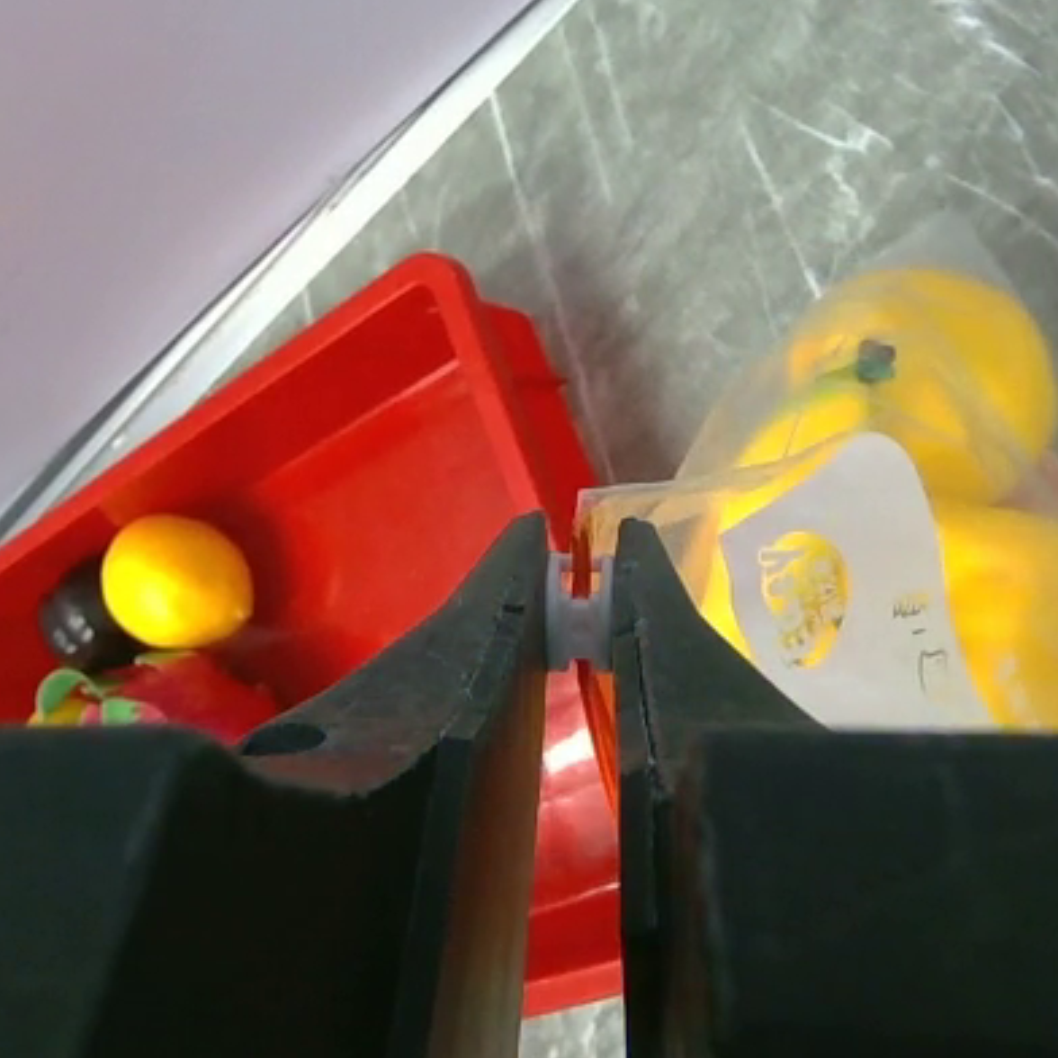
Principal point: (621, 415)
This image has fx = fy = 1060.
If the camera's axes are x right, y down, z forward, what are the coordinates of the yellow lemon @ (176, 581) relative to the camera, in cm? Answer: (-22.4, 8.4, 53.4)
